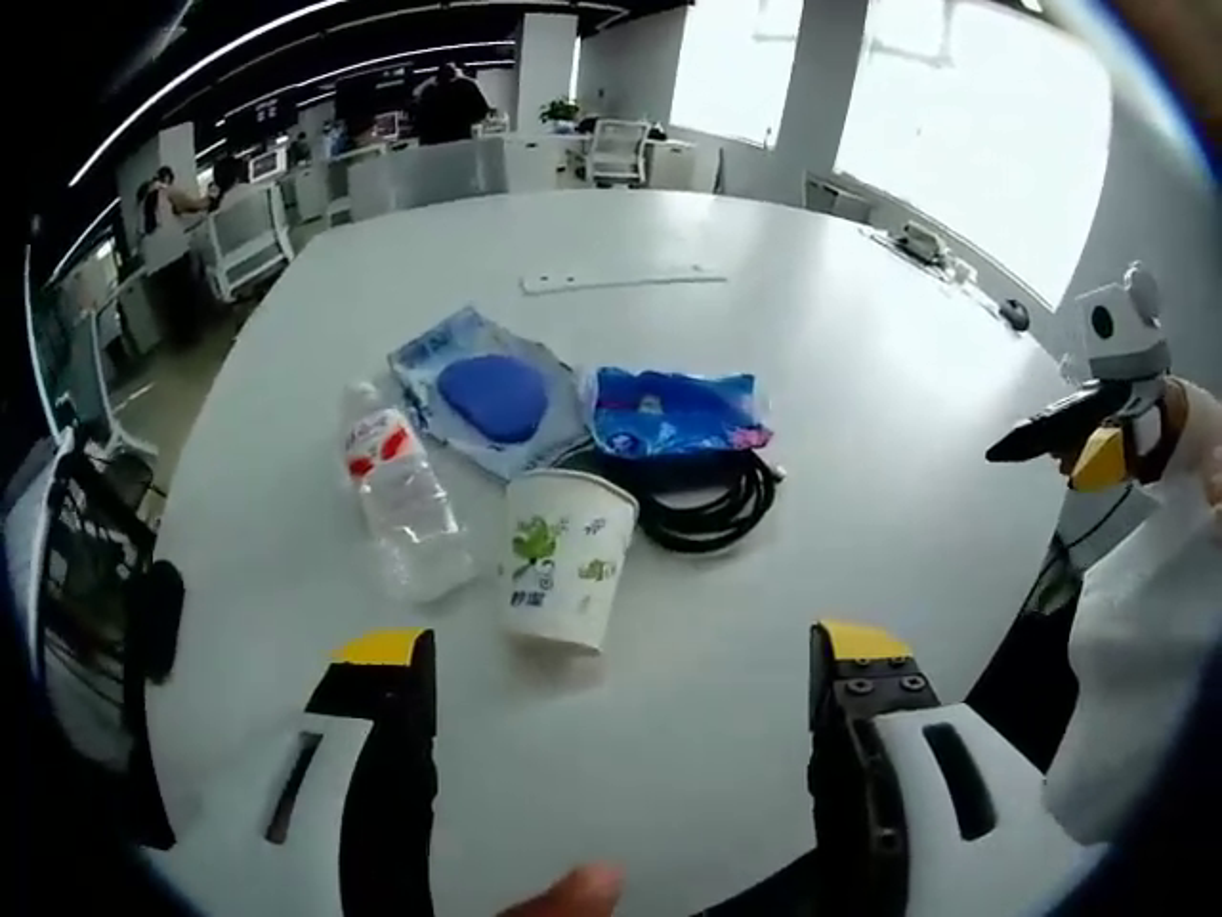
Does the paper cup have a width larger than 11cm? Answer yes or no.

No.

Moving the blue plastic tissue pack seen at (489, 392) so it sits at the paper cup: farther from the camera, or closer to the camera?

Closer.

